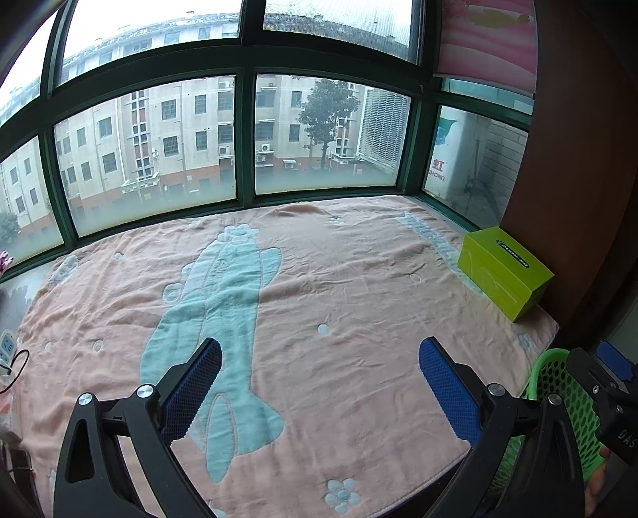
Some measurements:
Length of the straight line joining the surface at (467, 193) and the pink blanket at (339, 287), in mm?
1015 mm
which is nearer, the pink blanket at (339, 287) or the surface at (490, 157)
the pink blanket at (339, 287)
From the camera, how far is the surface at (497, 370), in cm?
29.6 cm
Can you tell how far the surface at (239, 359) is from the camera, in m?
0.310 m
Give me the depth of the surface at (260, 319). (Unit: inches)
14.6 in
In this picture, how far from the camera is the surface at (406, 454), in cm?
21.2 cm
